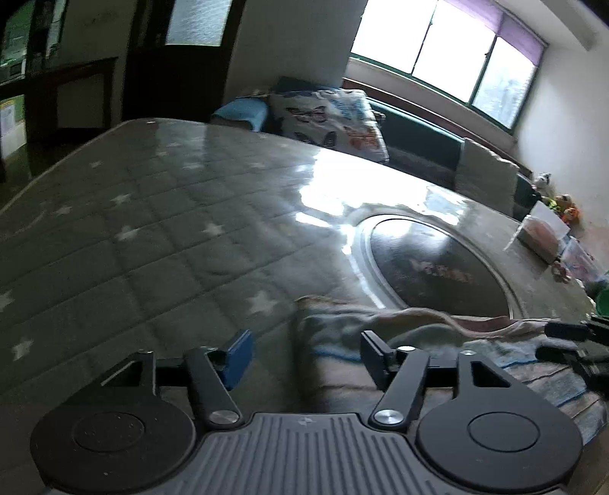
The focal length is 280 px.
Operator: Estimate the camera's range to the point at (119, 251). Report lengths in metres. Roughly is fine. Leave out the unit.
Robot: 0.21
Operator: Work out how far the point at (206, 352) is from the camera's viewpoint. Report lengths in metres. Roughly is fine. Leave out the unit.
Robot: 0.10
Operator: What's the depth to the point at (415, 372) (metres)? Roughly is fine. Leave out the unit.
Robot: 0.08
Operator: checking depth order, the point at (106, 245) or the point at (251, 75) nearer the camera?
Robot: point at (106, 245)
Operator: Does the camera see the point at (499, 278) at a greater distance than the point at (223, 403)?
Robot: Yes
Operator: How far apart are the point at (223, 403) and the point at (119, 251) in real space, point to point (metres)? Roughly is fine. Leave out the unit.
Robot: 0.21
Operator: I'd like to know the distance between the point at (206, 352) and the point at (499, 278). Report lengths in metres. Roughly is fine. Leave out the unit.
Robot: 0.44
